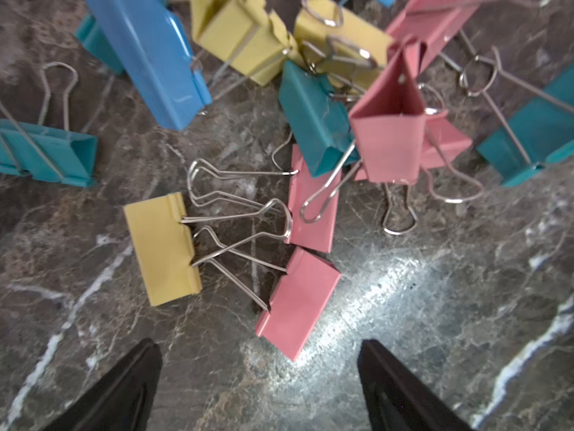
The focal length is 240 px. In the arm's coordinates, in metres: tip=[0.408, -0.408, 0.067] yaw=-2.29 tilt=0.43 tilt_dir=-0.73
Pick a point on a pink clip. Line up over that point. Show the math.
Pink clip: pixel (298, 302)
Where the gripper would land: (259, 309)
Gap right in the picture ≈ 0.022 m
Gap up in the picture ≈ 0.006 m
Picture right, in the arm's axes = (cos(yaw), sin(yaw)) = (cos(-2.29), sin(-2.29)) = (-0.659, -0.752)
Picture up, in the arm's axes = (-sin(yaw), cos(yaw)) = (0.752, -0.659)
Move = gap right * picture right + gap up * picture up = 0.022 * (-0.659, -0.752) + 0.006 * (0.752, -0.659) = (-0.010, -0.020) m
New position = tip + move = (0.408, -0.408) + (-0.010, -0.020) = (0.398, -0.428) m
Length of the move = sqrt((-0.010)^2 + (-0.020)^2) = 0.022 m
Lined up before moving (within 0.02 m)? 0.022 >= 0.02, so no
